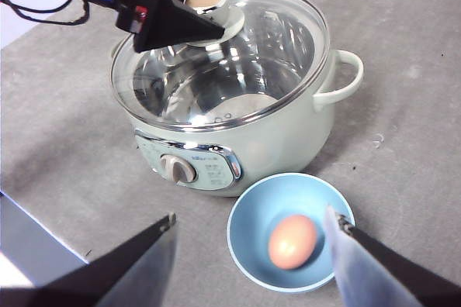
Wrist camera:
Q1. Sweeping a sheet leftward across the whole view, which ends up covered first: the egg located at (293,237) or the lid?
A1. The egg

Q2. Cutting away the image from the top down, is the egg located at (293,237) gone before the lid?
A2. No

Q3. If the robot visits the egg located at (293,237) first and then the lid, which way does it travel between them, left or right?
A3. Left

